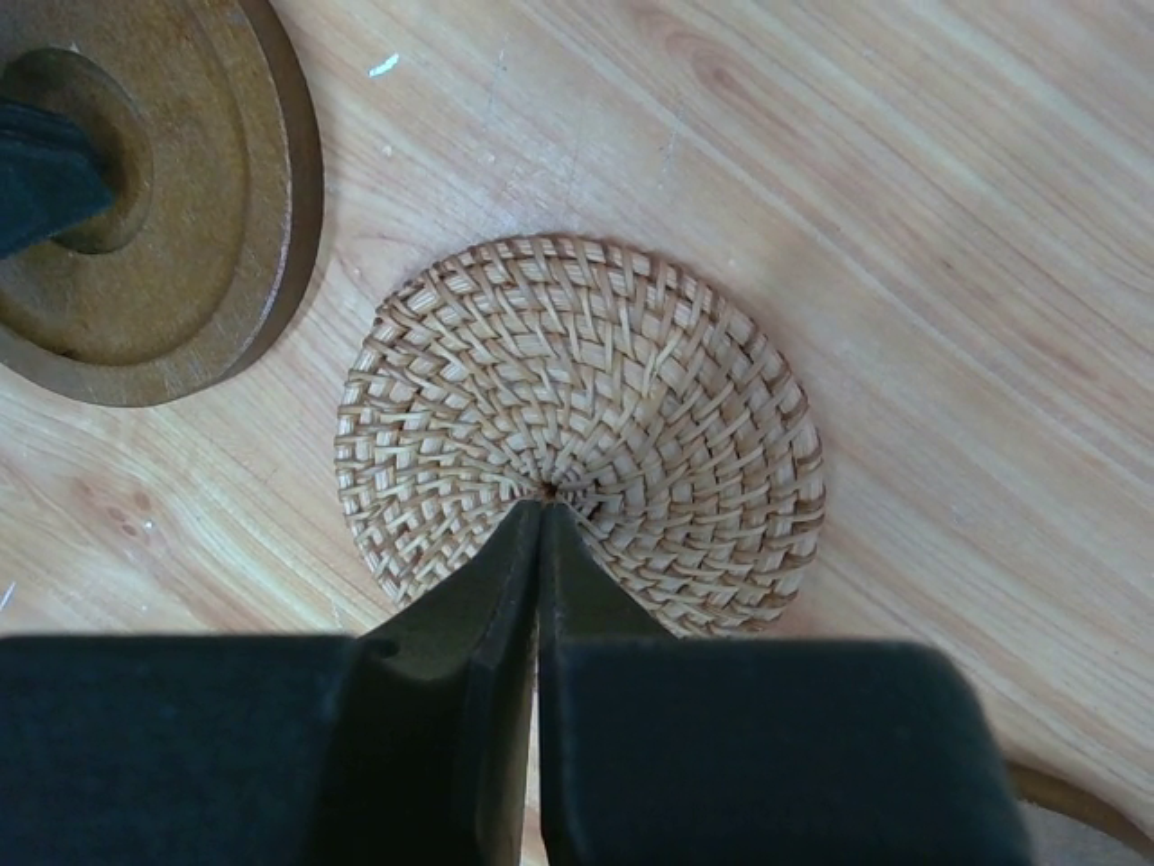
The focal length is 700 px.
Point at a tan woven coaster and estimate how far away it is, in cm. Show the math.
Location: (574, 370)
Opposite edges: (343, 404), (820, 457)
Size in pixels = sqrt((820 - 343)^2 + (457 - 404)^2) = 480 px
Physical size ≈ 10.1 cm
Distance = focal length * physical size / size in pixels = 700 * 10.1 / 480 = 14.7 cm
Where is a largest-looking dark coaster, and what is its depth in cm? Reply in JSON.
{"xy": [163, 296], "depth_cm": 15.2}
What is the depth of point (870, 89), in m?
0.118
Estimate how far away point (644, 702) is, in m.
0.032
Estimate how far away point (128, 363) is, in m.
0.159
